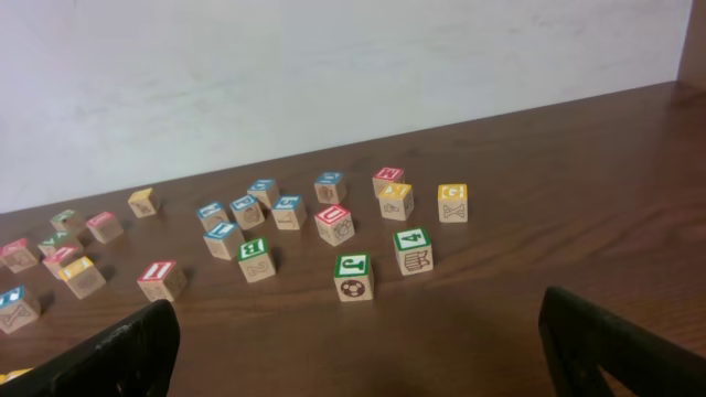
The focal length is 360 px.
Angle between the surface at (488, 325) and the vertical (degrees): 90
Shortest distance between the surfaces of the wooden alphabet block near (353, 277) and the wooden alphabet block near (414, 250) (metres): 0.024
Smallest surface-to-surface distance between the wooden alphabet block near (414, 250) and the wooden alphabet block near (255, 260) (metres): 0.124
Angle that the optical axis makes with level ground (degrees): 31
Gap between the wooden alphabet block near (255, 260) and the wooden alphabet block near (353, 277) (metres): 0.076
